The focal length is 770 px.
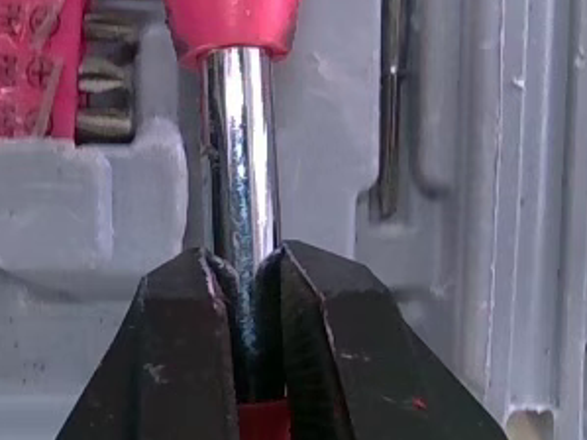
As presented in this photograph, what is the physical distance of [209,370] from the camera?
2.68 inches

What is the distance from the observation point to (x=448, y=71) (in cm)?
11.9

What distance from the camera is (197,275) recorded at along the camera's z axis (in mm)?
89

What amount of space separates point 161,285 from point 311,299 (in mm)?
17

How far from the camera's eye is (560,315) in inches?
4.93

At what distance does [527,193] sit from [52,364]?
0.081m

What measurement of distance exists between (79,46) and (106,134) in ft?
0.047

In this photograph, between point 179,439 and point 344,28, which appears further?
point 344,28

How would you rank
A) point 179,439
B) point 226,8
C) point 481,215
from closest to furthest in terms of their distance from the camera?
point 179,439 → point 226,8 → point 481,215

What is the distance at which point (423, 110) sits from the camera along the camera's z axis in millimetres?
121

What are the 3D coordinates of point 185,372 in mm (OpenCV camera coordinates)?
(-10, 14, 68)

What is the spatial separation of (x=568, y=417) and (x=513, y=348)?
0.047ft

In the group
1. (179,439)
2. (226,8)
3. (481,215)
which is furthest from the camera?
(481,215)

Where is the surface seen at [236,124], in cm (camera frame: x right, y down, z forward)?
(-0.8, -1.3, 10.2)

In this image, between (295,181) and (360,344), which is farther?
(295,181)

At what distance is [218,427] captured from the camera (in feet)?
0.205

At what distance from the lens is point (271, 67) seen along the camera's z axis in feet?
0.348

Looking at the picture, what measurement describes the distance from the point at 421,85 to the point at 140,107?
4.4 cm

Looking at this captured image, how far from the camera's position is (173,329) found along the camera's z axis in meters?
0.074

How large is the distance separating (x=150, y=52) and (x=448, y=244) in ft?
0.182

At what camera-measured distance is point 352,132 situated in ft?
0.395

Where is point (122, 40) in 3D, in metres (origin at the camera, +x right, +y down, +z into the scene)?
(-0.027, -0.028, 0.118)

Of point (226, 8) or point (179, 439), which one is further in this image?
point (226, 8)
